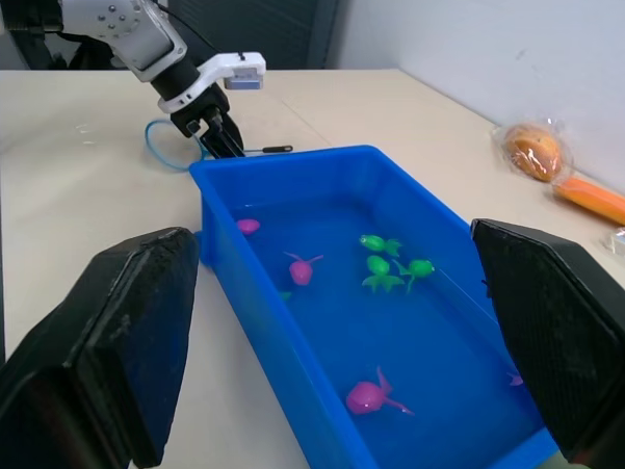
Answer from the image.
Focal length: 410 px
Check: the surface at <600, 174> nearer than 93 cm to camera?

Yes.

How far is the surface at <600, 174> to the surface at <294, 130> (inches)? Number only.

18.9

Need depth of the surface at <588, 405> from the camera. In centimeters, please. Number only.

6.3

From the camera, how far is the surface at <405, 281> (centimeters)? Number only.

35.5

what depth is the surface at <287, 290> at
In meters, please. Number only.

0.327

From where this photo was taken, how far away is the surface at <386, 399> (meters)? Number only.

0.264

